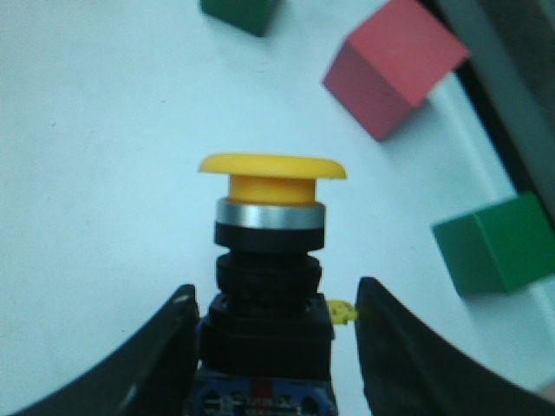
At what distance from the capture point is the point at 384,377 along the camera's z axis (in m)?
0.093

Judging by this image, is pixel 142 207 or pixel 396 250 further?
pixel 396 250

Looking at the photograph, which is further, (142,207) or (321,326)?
(142,207)

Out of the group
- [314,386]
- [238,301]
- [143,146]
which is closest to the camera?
[314,386]

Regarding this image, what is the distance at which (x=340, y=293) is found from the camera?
0.279 m

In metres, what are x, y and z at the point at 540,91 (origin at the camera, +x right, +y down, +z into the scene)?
(0.167, -0.067, 0.270)

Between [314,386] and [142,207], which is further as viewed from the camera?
[142,207]

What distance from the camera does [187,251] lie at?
267 mm

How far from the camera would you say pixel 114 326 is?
249 millimetres

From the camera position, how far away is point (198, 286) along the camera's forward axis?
263 millimetres

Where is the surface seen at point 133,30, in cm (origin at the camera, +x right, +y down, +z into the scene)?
(-9.8, -11.6, 29.8)

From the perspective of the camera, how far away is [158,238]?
0.266 metres

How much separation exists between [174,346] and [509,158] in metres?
0.311

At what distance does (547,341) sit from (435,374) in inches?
11.13

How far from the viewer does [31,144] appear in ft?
0.876

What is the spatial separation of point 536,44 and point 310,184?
0.234 metres

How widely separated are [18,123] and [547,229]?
0.332 metres

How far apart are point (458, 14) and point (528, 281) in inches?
7.67

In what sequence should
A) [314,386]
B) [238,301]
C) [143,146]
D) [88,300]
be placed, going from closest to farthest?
[314,386], [238,301], [88,300], [143,146]

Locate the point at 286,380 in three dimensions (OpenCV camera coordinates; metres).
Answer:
(0.002, 0.033, 0.078)

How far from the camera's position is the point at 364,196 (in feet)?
0.980

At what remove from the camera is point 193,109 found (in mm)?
292

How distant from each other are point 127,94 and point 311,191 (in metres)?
0.221
